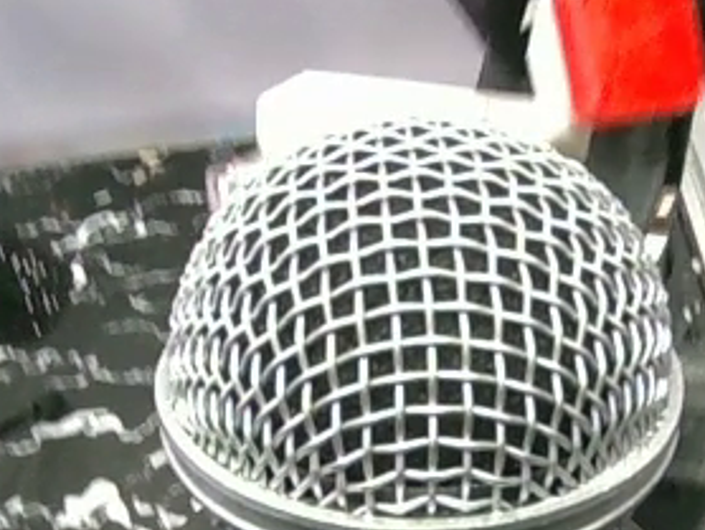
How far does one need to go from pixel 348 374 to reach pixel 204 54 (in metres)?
0.627

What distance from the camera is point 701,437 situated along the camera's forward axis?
166mm

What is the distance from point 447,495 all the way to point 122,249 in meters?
0.609

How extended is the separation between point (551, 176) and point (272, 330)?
2.9 centimetres

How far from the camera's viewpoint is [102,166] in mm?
710

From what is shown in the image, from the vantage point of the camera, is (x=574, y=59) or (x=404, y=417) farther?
(x=574, y=59)

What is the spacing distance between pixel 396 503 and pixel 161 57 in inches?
25.01

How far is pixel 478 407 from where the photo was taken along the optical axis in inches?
3.18

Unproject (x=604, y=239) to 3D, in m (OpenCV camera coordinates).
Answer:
(0.023, -0.002, 0.090)

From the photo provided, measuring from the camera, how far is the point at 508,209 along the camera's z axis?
0.087 metres

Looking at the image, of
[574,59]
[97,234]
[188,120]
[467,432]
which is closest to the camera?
[467,432]

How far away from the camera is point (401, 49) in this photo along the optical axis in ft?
2.267

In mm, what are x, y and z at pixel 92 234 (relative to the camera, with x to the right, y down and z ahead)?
(-171, -19, 678)

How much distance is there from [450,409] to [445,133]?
1.05 inches

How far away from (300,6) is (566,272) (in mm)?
594

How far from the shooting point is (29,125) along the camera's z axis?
0.728 m

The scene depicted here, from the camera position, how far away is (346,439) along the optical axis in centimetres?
8.2

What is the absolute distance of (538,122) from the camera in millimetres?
140

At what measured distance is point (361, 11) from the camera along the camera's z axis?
2.170 feet

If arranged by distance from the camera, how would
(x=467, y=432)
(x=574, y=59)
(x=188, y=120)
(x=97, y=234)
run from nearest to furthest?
(x=467, y=432)
(x=574, y=59)
(x=97, y=234)
(x=188, y=120)

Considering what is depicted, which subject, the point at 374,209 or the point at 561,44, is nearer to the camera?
the point at 374,209

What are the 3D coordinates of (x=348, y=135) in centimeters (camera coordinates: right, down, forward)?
(0.0, -1.2, 9.3)

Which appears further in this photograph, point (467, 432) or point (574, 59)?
point (574, 59)
